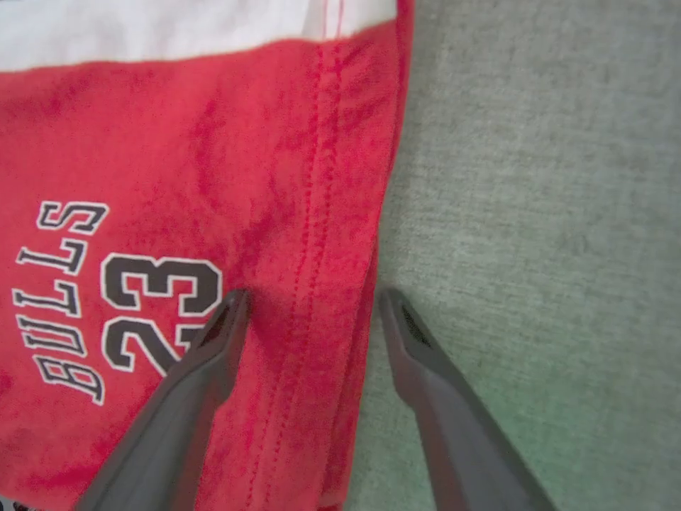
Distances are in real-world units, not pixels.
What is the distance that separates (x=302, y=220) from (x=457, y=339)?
5.0cm

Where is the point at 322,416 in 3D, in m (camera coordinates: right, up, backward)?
(-0.005, -0.045, -0.099)

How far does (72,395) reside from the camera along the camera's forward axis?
106mm

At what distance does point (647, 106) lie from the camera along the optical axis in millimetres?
80

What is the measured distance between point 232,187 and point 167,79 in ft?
0.12

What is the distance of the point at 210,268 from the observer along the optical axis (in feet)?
0.32

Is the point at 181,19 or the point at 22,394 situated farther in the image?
the point at 22,394

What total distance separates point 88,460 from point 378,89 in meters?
0.15

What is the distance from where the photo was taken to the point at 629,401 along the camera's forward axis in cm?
8.5

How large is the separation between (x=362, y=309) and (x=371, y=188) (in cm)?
3.2

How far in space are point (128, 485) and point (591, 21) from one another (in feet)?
0.43

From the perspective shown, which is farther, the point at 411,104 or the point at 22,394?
the point at 22,394

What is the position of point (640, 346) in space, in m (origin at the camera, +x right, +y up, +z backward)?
(0.070, -0.021, -0.084)

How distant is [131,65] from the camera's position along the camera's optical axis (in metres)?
0.10

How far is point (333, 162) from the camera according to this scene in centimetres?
8.8

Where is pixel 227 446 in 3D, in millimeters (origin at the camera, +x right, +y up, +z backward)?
(-35, -59, -105)

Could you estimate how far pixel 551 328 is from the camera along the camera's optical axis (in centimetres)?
8.7

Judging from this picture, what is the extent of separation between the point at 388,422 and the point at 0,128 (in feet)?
0.49

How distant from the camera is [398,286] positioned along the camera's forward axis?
0.303ft

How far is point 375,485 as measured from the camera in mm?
100
